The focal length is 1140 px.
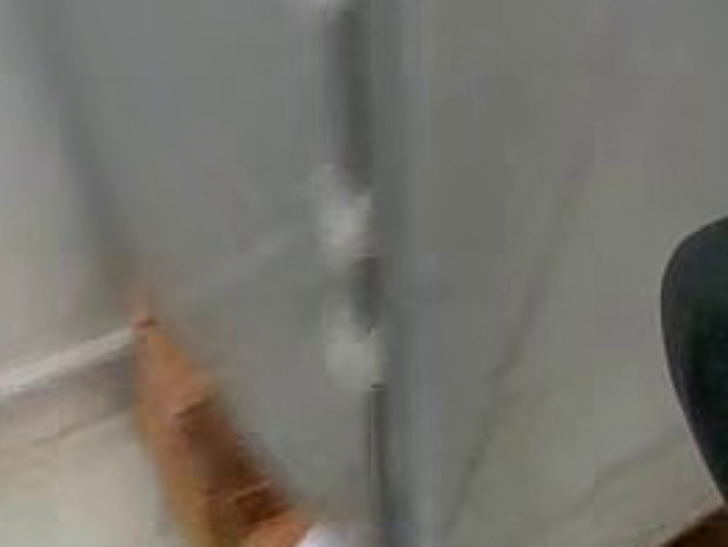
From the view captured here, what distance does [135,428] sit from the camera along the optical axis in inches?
41.31

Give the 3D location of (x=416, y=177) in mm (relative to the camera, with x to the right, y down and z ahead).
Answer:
(19, -37, 433)

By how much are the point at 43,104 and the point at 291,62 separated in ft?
1.53

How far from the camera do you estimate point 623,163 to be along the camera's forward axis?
488 millimetres

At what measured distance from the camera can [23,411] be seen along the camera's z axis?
101.4 cm

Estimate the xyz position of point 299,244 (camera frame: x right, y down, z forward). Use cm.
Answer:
(-3.1, -1.4, 54.1)

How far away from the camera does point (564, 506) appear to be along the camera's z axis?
63.6cm

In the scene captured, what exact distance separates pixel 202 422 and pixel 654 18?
1.697 feet

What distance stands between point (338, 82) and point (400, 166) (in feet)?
0.13

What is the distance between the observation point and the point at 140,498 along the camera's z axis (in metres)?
1.00

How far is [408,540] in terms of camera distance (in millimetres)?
596

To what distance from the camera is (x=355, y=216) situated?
18.85 inches

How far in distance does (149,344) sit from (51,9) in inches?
10.73

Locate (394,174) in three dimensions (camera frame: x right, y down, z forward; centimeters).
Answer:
(1.1, -3.8, 44.1)

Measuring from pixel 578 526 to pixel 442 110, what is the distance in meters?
0.33

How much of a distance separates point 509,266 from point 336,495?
0.24m

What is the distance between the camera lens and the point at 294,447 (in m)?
0.71

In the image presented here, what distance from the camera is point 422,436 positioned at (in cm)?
53.0
